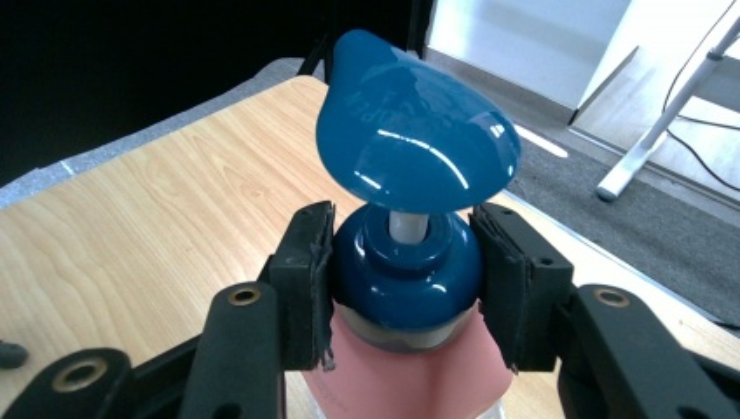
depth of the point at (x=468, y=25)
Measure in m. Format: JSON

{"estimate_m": 1.599}

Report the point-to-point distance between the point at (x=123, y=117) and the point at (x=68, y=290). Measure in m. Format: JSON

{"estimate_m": 0.847}

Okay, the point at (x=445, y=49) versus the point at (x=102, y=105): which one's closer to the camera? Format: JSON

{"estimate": "point at (x=102, y=105)"}

